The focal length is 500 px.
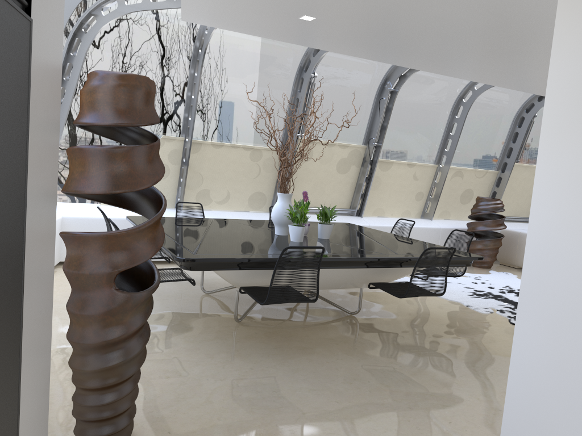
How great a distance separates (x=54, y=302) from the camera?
4773 mm

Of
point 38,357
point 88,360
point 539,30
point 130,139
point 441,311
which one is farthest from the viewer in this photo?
point 441,311

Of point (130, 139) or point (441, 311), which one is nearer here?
point (130, 139)

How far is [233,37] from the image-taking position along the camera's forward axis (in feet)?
21.6

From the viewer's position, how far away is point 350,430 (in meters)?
2.87

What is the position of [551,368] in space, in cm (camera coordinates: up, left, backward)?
(-66, -114, -220)

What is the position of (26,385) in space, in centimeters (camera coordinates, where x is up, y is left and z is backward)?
(-53, 85, -161)

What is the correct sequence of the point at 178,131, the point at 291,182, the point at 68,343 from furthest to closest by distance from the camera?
the point at 291,182, the point at 178,131, the point at 68,343

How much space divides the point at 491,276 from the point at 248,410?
607 cm

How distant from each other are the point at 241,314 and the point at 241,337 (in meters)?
0.65

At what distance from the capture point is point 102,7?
5760mm

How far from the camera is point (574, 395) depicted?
2.07m

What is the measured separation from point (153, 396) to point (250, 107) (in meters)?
4.97

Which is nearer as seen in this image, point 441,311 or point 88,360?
point 88,360

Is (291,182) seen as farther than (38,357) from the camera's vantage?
Yes

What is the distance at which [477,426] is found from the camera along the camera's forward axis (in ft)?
10.0

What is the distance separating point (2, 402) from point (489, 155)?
953 cm

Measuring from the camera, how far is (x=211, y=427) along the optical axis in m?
2.78

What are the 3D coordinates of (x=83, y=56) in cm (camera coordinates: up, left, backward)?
(190, 243, -592)

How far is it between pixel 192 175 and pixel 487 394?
16.4 feet

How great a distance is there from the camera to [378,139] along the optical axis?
815 cm

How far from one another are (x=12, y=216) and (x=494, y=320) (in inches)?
205

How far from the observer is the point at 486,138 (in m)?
9.34
